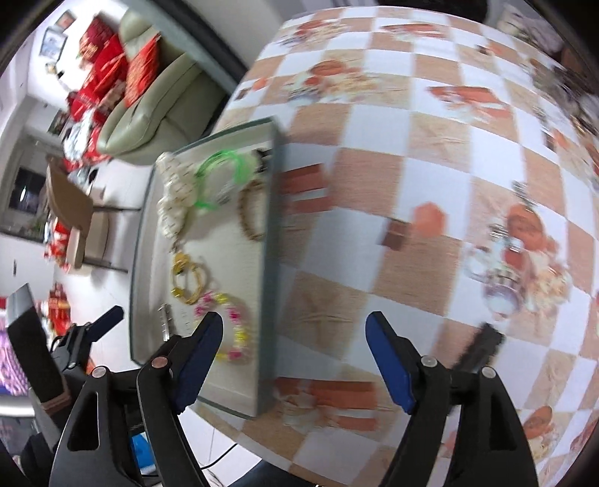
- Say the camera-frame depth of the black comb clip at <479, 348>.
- 12.5 cm
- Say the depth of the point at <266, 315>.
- 18.5 cm
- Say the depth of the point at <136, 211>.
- 134.2 cm
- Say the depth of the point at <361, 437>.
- 15.4 cm
